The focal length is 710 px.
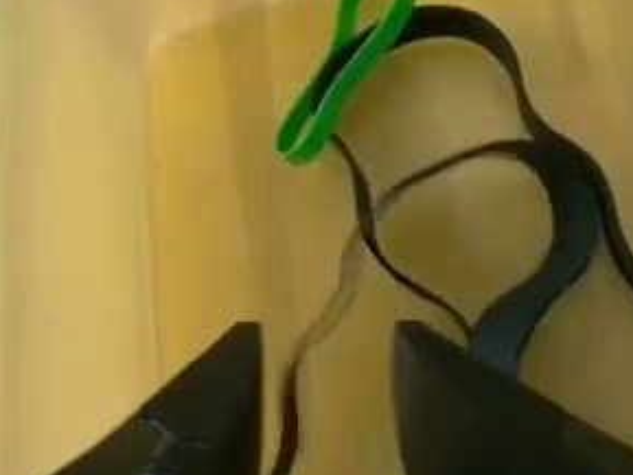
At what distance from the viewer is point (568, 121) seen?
0.609 feet

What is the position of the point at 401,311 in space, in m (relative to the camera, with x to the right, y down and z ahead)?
(0.022, 0.019, 0.185)

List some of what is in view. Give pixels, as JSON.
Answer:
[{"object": "black rubber band", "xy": [568, 230]}]

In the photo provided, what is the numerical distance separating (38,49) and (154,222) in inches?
2.41

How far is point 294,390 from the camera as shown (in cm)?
18.8

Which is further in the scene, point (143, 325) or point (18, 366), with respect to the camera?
point (143, 325)

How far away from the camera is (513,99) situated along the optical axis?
0.191 meters

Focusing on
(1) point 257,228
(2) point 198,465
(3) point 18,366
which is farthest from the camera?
(1) point 257,228

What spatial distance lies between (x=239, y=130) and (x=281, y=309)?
0.058 m

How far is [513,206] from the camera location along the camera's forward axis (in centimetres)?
18.3

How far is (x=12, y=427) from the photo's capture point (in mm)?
159

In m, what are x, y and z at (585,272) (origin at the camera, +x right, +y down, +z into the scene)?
(0.064, 0.008, 0.173)

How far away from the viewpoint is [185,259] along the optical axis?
0.210 m

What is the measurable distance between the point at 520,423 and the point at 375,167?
13.1 centimetres

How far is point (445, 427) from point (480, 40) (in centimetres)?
14.1

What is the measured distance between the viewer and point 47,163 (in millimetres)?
198

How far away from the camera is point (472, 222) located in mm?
185

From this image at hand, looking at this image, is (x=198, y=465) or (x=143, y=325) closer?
(x=198, y=465)
